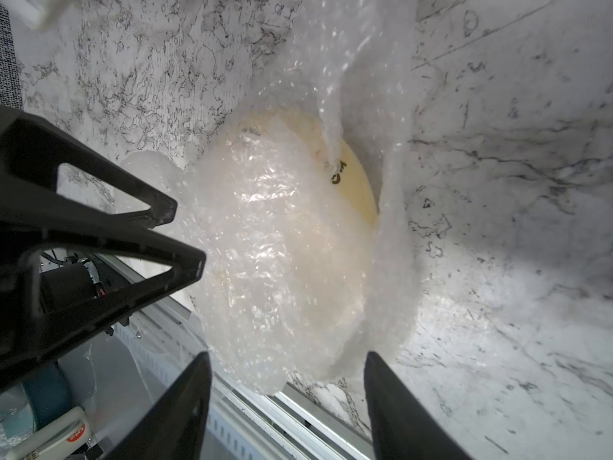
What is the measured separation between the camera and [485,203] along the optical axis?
141 mm

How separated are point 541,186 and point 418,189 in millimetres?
52

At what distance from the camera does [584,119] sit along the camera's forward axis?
0.119m

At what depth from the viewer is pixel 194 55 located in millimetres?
220

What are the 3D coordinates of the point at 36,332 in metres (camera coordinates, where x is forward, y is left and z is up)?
(0.081, 0.091, -0.032)

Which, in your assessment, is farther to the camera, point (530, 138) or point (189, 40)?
point (189, 40)

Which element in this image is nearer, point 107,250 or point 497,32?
point 107,250

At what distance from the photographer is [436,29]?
0.137 m

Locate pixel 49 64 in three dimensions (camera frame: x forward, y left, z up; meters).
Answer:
(0.362, 0.397, 0.238)

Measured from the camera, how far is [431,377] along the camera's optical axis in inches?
6.73

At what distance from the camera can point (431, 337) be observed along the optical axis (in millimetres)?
166

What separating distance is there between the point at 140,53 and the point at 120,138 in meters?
0.100

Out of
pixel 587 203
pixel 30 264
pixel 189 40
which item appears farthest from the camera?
pixel 189 40

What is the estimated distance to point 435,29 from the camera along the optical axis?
13.7 cm

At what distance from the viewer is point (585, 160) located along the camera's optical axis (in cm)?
12.1

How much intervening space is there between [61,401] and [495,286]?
0.898m

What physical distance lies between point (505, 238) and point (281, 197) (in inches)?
4.59
